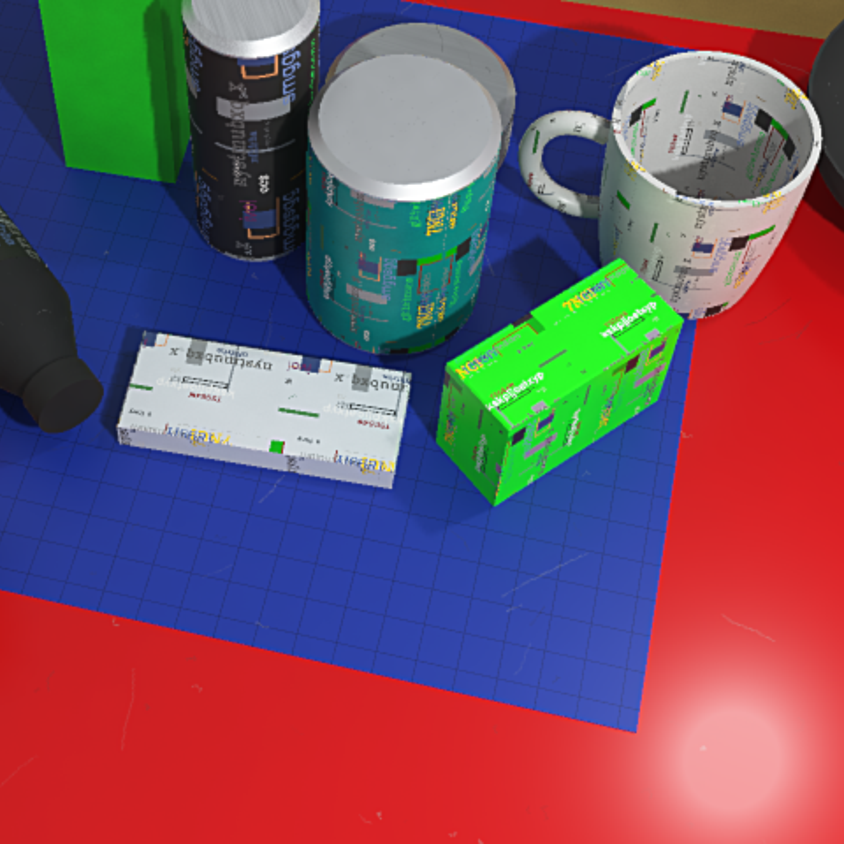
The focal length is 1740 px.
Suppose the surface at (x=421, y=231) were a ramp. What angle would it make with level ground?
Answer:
90 degrees.
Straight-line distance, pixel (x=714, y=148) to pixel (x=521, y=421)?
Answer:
18 centimeters.
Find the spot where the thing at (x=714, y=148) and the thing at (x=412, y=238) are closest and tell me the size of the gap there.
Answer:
3 centimeters.
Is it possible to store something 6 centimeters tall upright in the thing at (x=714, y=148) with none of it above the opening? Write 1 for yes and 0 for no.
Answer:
1
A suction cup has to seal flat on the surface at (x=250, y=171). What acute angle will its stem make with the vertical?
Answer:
90 degrees.
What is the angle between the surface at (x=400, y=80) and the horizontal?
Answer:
0 degrees.
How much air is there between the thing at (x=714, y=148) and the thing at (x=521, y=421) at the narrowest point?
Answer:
2 centimeters.
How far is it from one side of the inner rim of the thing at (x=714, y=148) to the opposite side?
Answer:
8 centimeters.
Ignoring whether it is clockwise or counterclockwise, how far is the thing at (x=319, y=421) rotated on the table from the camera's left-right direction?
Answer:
9 degrees.
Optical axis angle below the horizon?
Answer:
58 degrees.
